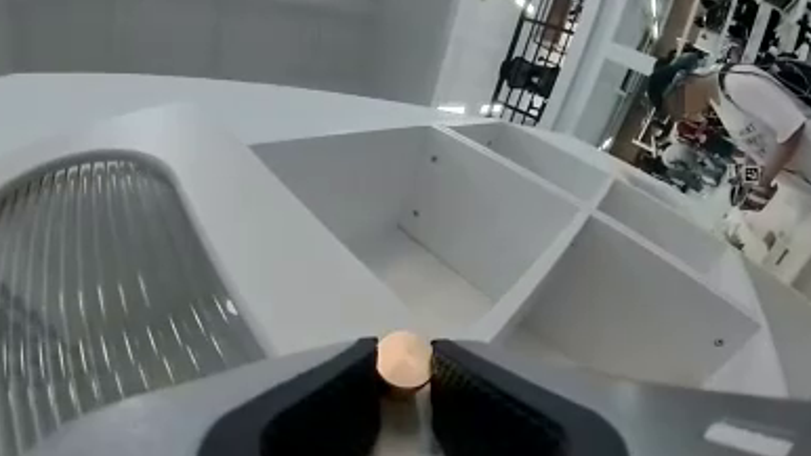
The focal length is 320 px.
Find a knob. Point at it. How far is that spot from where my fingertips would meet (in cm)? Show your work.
Where the fingertips would meet: pixel (427, 336), depth ≈ 11.0 cm
Knob: pixel (406, 364), depth ≈ 8.9 cm
Forward = object depth - fingertip depth = 8.9 - 11.0 = -2.1 cm
Right of the fingertips ≈ -0.8 cm
Down from the fingertips ≈ 0.0 cm
Total distance = sqrt(forward^2 + right^2 + down^2) = sqrt((-2.1)^2 + (-0.8)^2 + 0.0^2) = 2.2 cm
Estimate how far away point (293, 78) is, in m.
4.686
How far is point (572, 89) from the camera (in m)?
3.868
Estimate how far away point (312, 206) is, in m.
0.468
